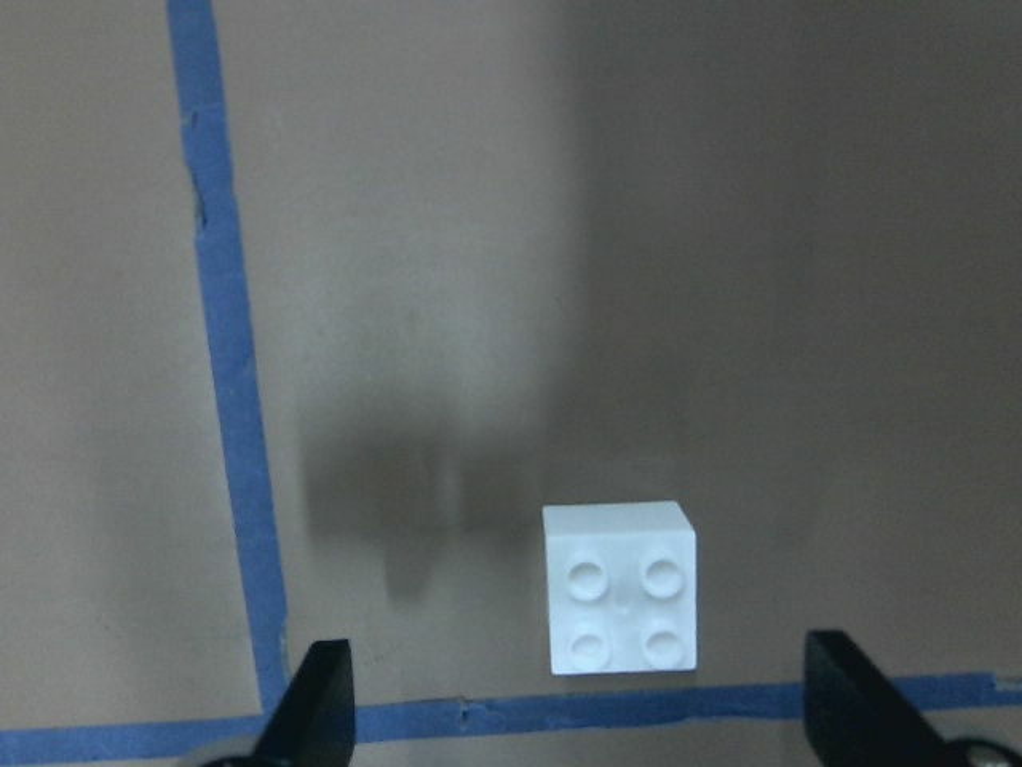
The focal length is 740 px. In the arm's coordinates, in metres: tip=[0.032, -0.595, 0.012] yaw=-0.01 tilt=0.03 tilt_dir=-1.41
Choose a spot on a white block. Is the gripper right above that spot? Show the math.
White block: at (618, 558)
Going straight down, the gripper lands at: (572, 652)
Gap right in the image ≈ 0.010 m
Gap up in the image ≈ 0.020 m
Image right, in the arm's axes = (cos(yaw), sin(yaw)) = (cos(-0.01), sin(-0.01)) = (1.000, -0.010)
Image up, in the arm's axes = (-sin(yaw), cos(yaw)) = (0.010, 1.000)
Move = gap right * image right + gap up * image up = 0.010 * (1.000, -0.010) + 0.020 * (0.010, 1.000) = (0.010, 0.020) m
Goal = tip + move = (0.032, -0.595) + (0.010, 0.020) = (0.042, -0.575) m
Length of the move = sqrt(0.010^2 + 0.020^2) = 0.022 m
Lined up (within 0.02 m)? 0.022 >= 0.02, so no
